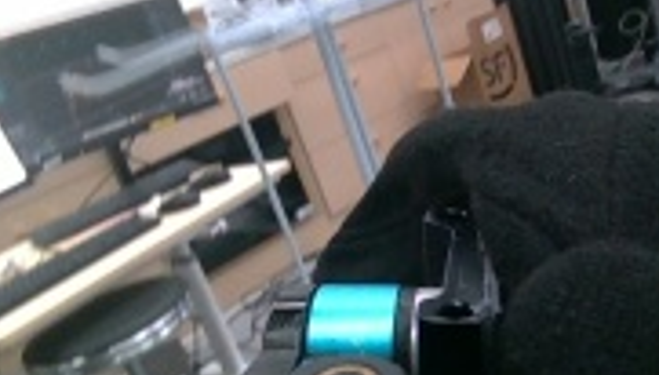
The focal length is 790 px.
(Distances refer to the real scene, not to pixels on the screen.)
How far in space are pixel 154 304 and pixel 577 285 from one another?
1.58 meters

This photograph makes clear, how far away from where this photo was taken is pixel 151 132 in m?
2.36

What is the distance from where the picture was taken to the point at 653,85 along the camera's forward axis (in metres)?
3.84

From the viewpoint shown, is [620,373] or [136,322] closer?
[620,373]

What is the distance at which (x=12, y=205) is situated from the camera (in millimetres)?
2638

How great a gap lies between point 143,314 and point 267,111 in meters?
1.63

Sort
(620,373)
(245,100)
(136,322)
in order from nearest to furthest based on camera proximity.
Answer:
1. (620,373)
2. (136,322)
3. (245,100)

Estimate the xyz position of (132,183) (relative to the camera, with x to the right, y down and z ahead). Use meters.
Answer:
(-0.517, -0.007, 2.317)

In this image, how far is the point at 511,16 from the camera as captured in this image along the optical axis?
348.4 centimetres

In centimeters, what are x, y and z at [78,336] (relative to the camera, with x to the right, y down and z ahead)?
(-45.4, 28.1, 158.7)

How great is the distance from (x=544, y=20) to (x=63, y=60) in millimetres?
2126

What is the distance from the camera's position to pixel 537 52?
11.382 feet

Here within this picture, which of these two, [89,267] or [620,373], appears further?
[89,267]

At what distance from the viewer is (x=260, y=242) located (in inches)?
121.23

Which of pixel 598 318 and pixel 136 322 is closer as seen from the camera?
pixel 598 318

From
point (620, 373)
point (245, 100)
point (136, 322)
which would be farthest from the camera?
point (245, 100)

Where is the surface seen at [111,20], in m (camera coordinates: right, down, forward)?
(-0.524, -0.414, 2.138)

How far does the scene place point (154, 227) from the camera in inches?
72.99

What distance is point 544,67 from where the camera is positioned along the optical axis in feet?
11.40

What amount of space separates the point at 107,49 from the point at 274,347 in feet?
7.01

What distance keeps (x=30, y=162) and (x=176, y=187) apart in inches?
12.71

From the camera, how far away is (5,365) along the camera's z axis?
1.86 m

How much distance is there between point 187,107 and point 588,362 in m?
2.19
